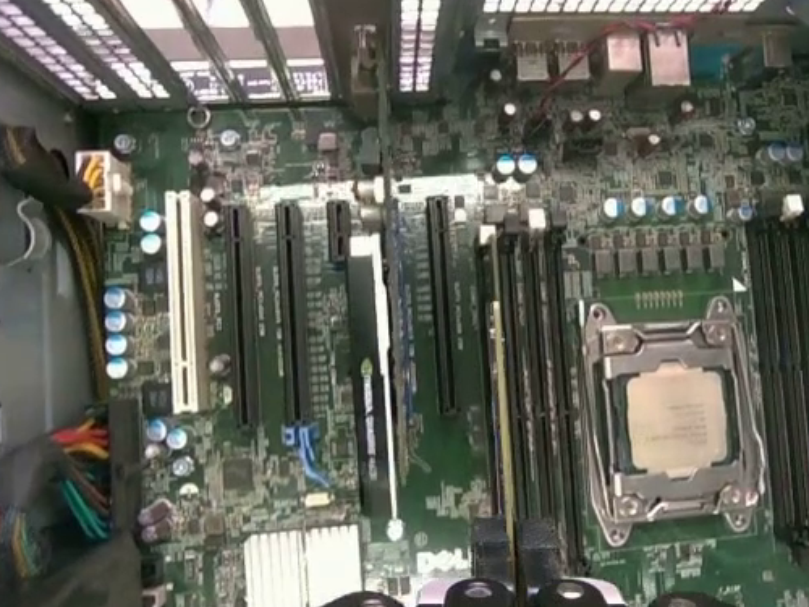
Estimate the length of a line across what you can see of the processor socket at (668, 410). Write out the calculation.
Actual span ~ 8.3 cm
Opposite edges: (659, 323), (680, 516)
Span in the image = sqrt((680 - 659)**2 + (516 - 323)**2) = 194 px
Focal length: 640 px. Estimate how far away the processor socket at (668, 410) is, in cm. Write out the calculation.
Depth = focal length * actual span / span in the image = 640 * 8.3 / 194 = 27.4 cm
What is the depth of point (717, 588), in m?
0.28
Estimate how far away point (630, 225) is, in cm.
28.3
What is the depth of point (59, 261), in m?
0.23
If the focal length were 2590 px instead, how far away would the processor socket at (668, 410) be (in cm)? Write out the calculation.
Depth = focal length * actual span / span in the image = 2590 * 8.3 / 194 = 110.8 cm
